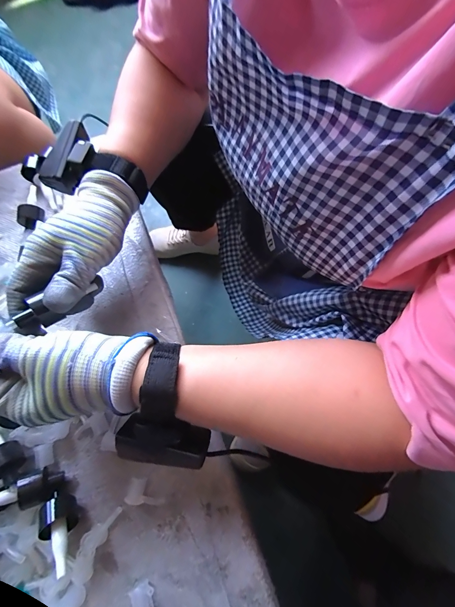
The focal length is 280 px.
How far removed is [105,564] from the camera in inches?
9.86

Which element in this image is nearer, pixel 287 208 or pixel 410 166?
pixel 410 166

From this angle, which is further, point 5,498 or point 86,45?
point 86,45

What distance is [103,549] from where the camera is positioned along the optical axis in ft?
0.833

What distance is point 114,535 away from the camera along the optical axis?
0.258 metres

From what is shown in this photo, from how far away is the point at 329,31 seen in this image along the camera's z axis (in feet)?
0.548

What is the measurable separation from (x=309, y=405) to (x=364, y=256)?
0.108 metres

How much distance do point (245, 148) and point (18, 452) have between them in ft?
1.182

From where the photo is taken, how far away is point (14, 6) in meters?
1.208

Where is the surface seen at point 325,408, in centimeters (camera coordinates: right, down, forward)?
(6.6, 7.0, 18.4)

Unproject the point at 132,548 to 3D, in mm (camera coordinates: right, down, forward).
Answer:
(-87, 225, 254)

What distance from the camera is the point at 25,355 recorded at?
0.194 meters

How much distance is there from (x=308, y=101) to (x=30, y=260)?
24.8 cm

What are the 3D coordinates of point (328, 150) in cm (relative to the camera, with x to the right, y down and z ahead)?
(5.8, -8.8, 15.9)

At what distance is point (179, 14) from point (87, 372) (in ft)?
1.034

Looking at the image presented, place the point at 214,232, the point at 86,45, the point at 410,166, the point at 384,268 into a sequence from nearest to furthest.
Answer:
the point at 410,166 → the point at 384,268 → the point at 214,232 → the point at 86,45

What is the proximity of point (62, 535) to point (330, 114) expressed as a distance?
37.0 cm

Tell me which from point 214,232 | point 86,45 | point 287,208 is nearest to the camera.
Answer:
point 287,208

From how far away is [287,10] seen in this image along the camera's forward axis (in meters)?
0.172

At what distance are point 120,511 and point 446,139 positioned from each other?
1.188ft

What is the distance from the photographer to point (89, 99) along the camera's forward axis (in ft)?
3.463

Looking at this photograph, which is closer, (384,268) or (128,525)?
(384,268)

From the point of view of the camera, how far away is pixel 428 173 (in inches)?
5.26
